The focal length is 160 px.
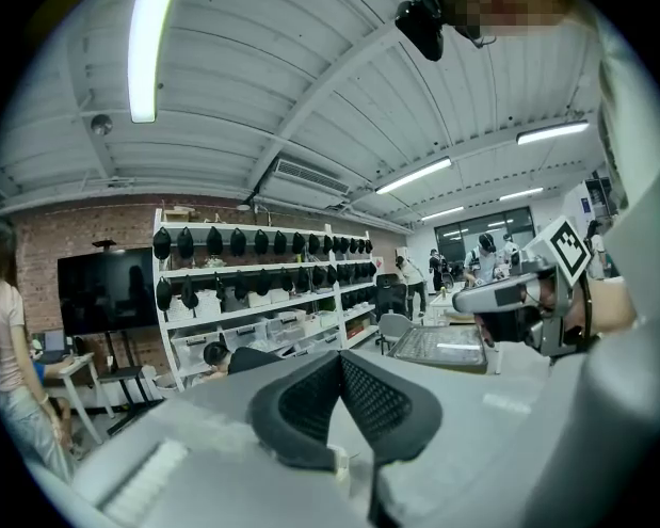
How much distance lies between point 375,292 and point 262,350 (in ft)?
5.239

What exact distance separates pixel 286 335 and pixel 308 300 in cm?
48.5

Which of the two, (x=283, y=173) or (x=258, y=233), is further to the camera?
(x=283, y=173)

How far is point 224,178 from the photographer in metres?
2.001

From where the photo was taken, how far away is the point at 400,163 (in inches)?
84.68

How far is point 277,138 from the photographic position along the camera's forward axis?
51.32 inches

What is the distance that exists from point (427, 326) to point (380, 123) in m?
2.164

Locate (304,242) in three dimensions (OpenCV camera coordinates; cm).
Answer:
(-29.5, -24.7, 183.6)

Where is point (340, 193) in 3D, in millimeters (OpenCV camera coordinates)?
(167, -1122, 2439)

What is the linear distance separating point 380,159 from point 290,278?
6.823 feet

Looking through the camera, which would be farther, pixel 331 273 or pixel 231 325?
pixel 331 273

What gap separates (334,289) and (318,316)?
41.1cm

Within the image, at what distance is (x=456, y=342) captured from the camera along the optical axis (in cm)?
86.7

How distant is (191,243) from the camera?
1102 millimetres

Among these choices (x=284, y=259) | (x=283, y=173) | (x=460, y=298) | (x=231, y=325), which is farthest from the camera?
(x=284, y=259)

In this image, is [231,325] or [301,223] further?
[301,223]

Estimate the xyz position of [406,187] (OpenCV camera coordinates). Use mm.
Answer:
(1507, -1524, 2828)

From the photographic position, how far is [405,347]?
1003 mm

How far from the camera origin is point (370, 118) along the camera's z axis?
4.493ft

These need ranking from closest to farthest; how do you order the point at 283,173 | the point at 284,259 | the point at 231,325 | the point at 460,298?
the point at 460,298, the point at 231,325, the point at 283,173, the point at 284,259

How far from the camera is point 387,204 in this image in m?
3.598

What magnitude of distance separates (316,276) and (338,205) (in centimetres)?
173.9

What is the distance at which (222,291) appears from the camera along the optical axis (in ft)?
4.025
